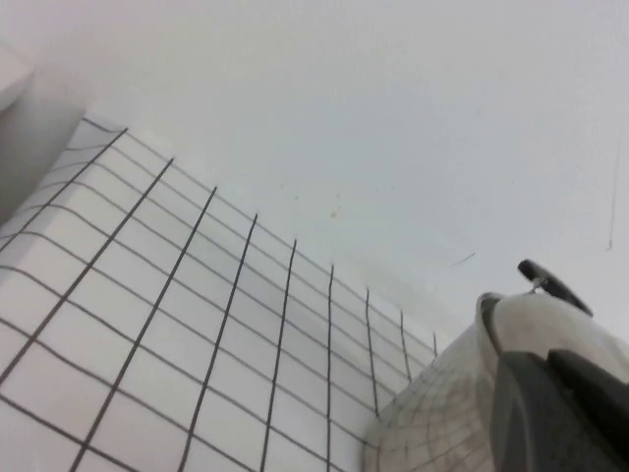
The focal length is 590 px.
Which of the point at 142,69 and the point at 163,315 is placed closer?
the point at 163,315

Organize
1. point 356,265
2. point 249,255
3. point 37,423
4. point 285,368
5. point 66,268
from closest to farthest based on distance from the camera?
point 37,423 → point 66,268 → point 285,368 → point 249,255 → point 356,265

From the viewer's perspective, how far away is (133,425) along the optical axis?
321 millimetres

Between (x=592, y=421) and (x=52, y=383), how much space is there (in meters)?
0.284

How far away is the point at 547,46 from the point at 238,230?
341 mm

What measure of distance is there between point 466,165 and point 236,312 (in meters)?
0.296

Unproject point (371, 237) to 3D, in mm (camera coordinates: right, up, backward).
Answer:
(67, 7, -654)

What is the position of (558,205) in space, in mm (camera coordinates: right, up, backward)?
(267, 42, -645)

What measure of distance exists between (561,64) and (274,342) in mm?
379

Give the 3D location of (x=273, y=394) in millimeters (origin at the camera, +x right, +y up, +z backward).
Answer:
(-27, -107, -423)

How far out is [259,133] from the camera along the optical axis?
1.949ft

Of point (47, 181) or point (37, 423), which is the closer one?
point (37, 423)

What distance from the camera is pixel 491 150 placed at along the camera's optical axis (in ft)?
1.998

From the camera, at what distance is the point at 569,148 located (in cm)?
61.3

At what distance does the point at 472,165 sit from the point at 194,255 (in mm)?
305

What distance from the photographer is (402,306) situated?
0.699 metres

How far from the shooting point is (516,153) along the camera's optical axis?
612 mm

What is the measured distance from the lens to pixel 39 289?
35.0 cm

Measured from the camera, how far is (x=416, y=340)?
26.30 inches

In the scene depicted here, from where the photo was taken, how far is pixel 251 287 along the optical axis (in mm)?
515

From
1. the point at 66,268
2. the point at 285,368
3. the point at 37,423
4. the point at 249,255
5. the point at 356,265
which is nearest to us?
the point at 37,423

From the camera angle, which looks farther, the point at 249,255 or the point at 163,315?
the point at 249,255

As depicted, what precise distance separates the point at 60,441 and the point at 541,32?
517 millimetres
